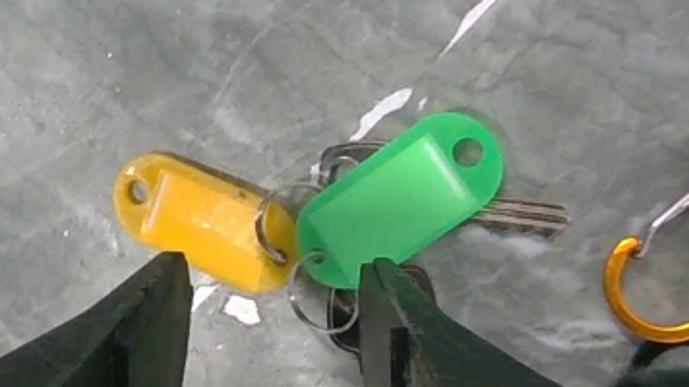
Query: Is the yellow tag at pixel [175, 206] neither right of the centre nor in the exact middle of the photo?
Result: yes
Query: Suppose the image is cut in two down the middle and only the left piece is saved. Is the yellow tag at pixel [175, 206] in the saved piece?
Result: yes
